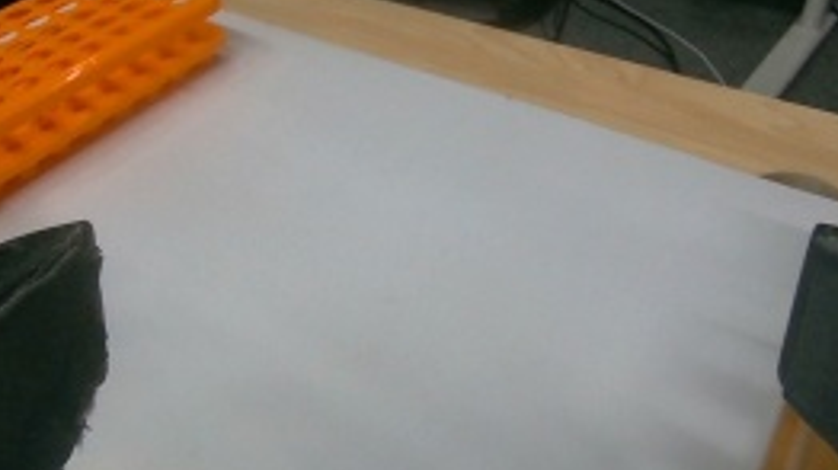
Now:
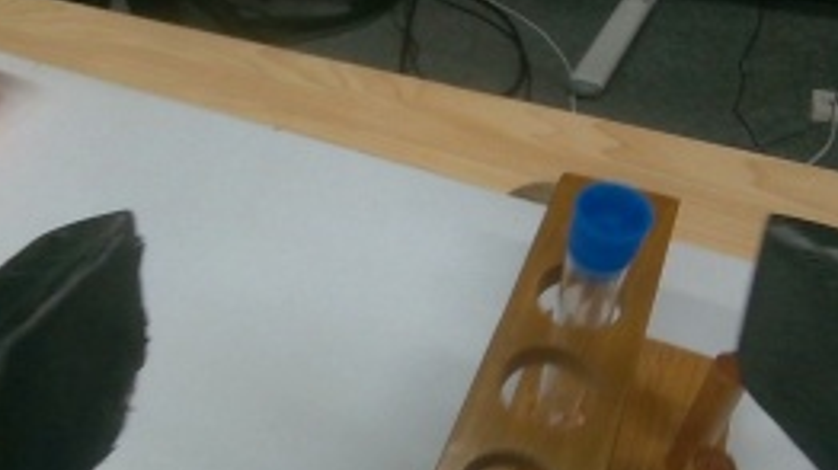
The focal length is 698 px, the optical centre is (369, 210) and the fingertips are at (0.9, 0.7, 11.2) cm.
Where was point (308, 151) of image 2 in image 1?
[544, 121]
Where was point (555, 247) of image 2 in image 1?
out of view
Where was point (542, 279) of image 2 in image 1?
out of view
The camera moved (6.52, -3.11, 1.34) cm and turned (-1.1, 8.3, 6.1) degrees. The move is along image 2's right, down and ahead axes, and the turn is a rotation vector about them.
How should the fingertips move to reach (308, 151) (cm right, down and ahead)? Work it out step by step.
Same point in image 1: (544, 121)
Lens distortion: small
Without the rotation = (544, 121) rotated by (1.1, -8.3, -6.1) degrees = (429, 97)
Disparity in x = 429 - 308 = 121 px
Pixels from centre = 429 - 369 = 60 px
Depth = (focal length * move right - pixels from centre * move ahead) / disparity = (698 * 6.52 - 60 * 1.34) / 121 = (4550.96 - 80.4) / 121 = 4470.56 / 121 = 36.9 cm
Right of the camera = (x - centre x) * depth / focal length = (308 - 369) * 36.9 / 698 = -3.2 cm
Down from the camera = (y - centre y) * depth / focal length = (151 - 210) * 36.9 / 698 = -3.1 cm
Offset = (right, down, depth) - fingertips = (-3.2, -3.1, 36.9) - (0.9, 0.7, 11.2) = (-4.1, -3.8, 25.7) cm
Would the fingertips close on that exact spot? no
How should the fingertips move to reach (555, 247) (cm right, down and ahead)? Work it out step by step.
Same point in image 1: out of view, so can't triangulate
Depth by eye ≈ 19.4 cm
Right of the camera = (x - centre x) * depth / focal length = (555 - 369) * 19.4 / 698 = 5.2 cm
Down from the camera = (y - centre y) * depth / focal length = (247 - 210) * 19.4 / 698 = 1.0 cm
Offset = (right, down, depth) - fingertips = (5.2, 1.0, 19.4) - (0.9, 0.7, 11.2) = (4.3, 0.3, 8.2) cm
Would the fingertips close on that exact spot? no
